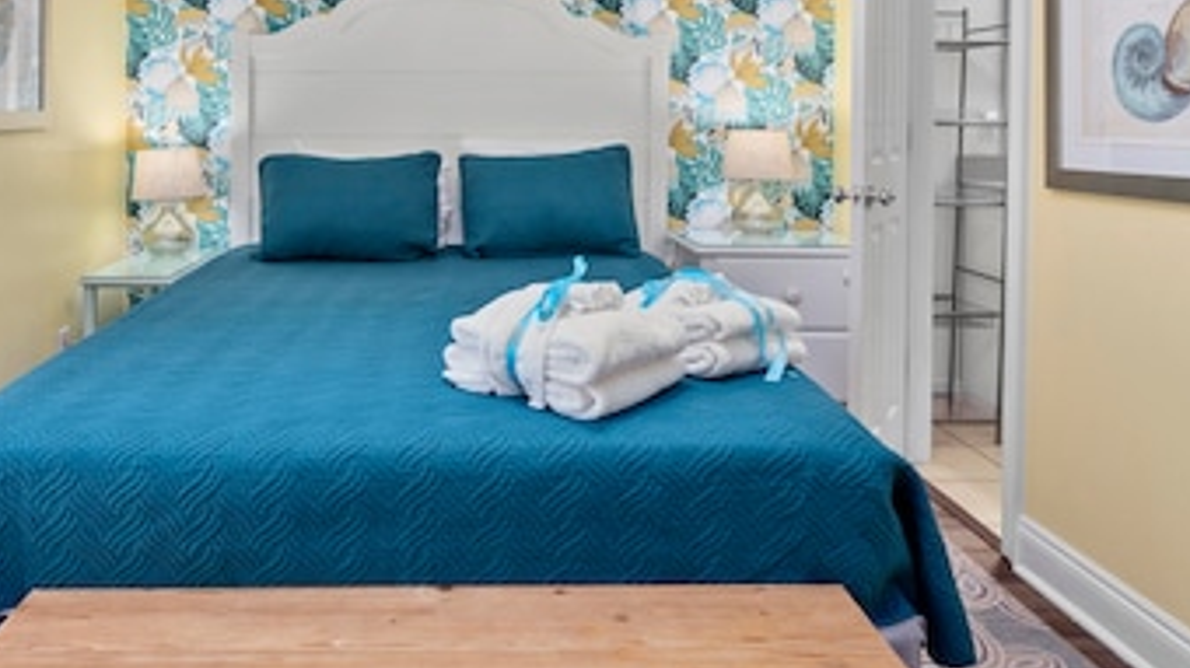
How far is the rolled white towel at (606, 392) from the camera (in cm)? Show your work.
Edge pixels: (544, 401), (685, 375)
Real size ≈ 22.4 cm
Apparent size = √((685 − 544)² + (401 − 375)²) = 143 px
Focal length ≈ 1180 px
Depth = focal length × real size ÷ apparent size = 1180 × 22.4 ÷ 143 = 184.8 cm
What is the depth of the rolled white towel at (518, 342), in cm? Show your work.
Edge pixels: (582, 262), (471, 393)
Real size ≈ 29.2 cm
Apparent size = √((582 − 471)² + (393 − 262)²) = 172 px
Depth = focal length × real size ÷ apparent size = 1180 × 29.2 ÷ 172 = 200.3 cm
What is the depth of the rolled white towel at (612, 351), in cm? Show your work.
Edge pixels: (518, 357), (681, 357)
Real size ≈ 25.8 cm
Apparent size = 681 − 518 = 163 px
Depth = focal length × real size ÷ apparent size = 1180 × 25.8 ÷ 163 = 186.8 cm
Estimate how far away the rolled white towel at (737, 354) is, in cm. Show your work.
Edge pixels: (683, 360), (805, 356)
Real size ≈ 21.7 cm
Apparent size = √((805 − 683)² + (360 − 356)²) = 122 px
Depth = focal length × real size ÷ apparent size = 1180 × 21.7 ÷ 122 = 209.9 cm
